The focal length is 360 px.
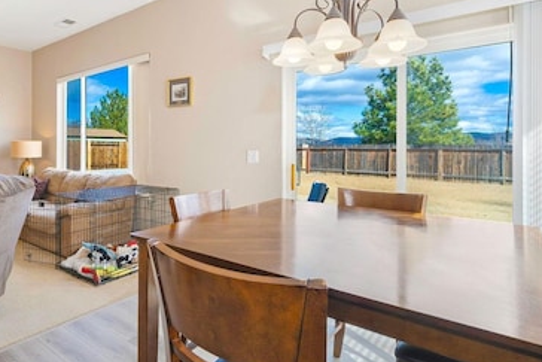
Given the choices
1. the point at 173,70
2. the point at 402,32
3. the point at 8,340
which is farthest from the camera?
the point at 173,70

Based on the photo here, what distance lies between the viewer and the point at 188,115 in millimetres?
3635

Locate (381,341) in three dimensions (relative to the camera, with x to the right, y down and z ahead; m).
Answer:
(0.63, 0.97, 2.46)

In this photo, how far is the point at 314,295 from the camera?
2.16 feet

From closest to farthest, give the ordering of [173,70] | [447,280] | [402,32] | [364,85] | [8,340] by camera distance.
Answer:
[447,280] → [402,32] → [8,340] → [364,85] → [173,70]

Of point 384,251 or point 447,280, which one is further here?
point 384,251

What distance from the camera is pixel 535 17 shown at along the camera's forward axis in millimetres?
2184

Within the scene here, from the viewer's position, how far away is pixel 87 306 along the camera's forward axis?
8.34 feet

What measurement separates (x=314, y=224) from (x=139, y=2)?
3.60m

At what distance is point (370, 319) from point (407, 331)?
0.24ft

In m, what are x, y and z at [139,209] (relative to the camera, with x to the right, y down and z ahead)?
(-1.62, 0.33, 4.12)

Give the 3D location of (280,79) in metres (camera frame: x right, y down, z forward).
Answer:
(0.05, -0.88, 3.04)

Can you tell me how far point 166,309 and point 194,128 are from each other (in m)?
2.94

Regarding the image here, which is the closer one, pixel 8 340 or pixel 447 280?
pixel 447 280

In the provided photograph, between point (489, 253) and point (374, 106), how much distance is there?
69.0 inches

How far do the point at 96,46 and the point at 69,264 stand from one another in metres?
2.97

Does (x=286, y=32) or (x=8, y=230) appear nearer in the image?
(x=8, y=230)

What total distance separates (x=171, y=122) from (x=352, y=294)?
330 centimetres

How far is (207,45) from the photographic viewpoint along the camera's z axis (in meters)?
3.40

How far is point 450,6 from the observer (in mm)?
2365

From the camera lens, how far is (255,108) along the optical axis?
3.20 meters

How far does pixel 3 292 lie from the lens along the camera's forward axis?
2.51 metres

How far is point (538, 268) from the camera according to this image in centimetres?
114
